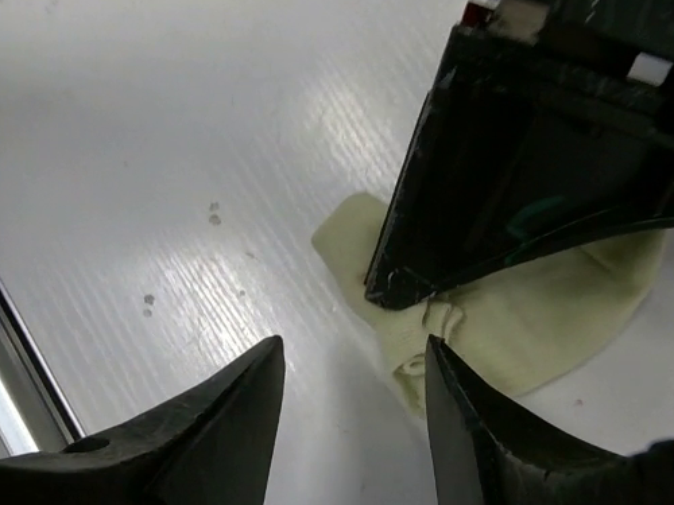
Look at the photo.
[request] For alignment with the beige sock at (538,317), what lateral step should the arm take? Roughly is fine. Don't use digits.
[reply] right: six centimetres
[request] The beige sock at (538,317) — depth? Roughly is fine. Don't use digits.
[reply] nineteen centimetres
